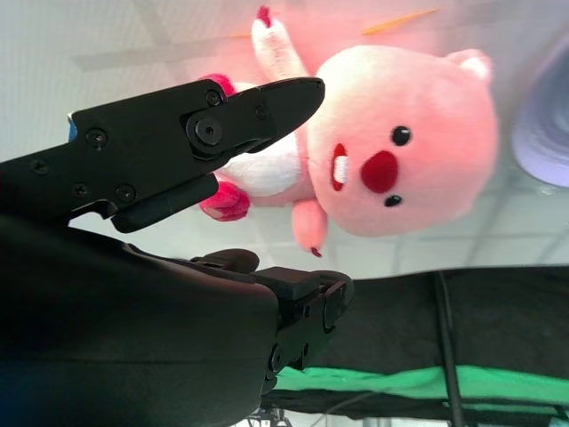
1. how far away is the doll at (418, 151) from the camera in this shot
(Unit: cm) Roughly is fine. Format: JSON
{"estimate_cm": 20}
2. From the camera, how far is pixel (416, 366)? (Unit: cm) Roughly is fine. Format: JSON
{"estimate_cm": 67}
3. Checking: how far is pixel (292, 257) from my camera right now? (Unit: cm) Roughly is fine. Format: JSON
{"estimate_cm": 48}
4. hey which is further back, pixel (143, 83) or pixel (114, 16)
Format: JSON
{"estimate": "pixel (143, 83)"}
